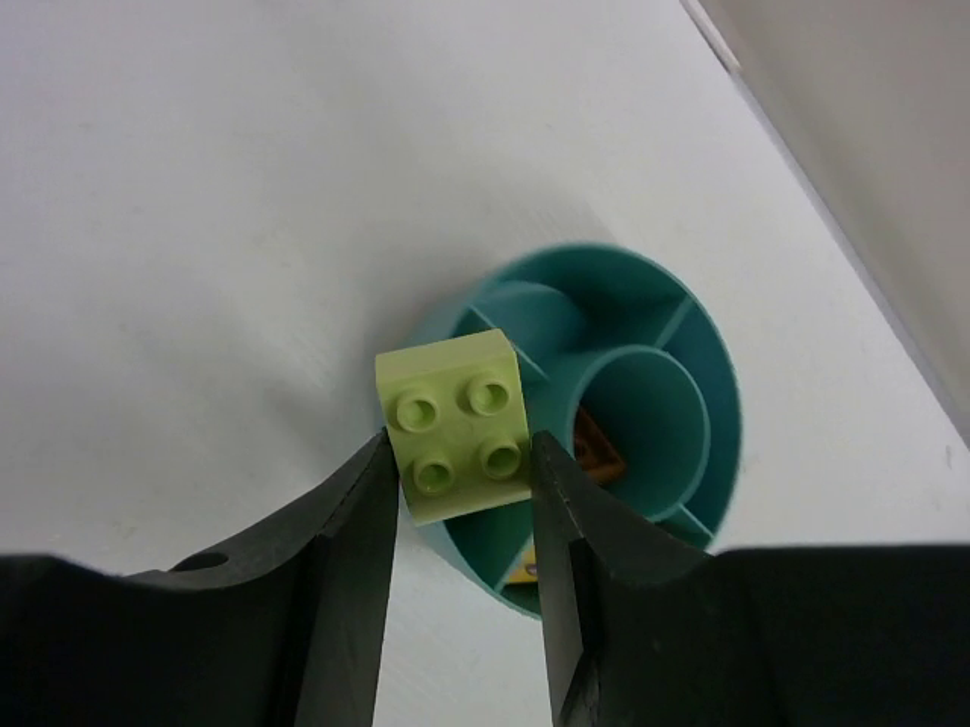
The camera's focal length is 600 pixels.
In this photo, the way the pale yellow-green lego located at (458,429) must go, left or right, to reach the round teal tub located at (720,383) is right.
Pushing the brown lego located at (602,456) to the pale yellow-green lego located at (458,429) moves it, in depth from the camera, closer
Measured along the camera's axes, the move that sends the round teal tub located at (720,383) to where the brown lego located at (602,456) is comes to 0.055 m left, 0.032 m down and 0.006 m back.
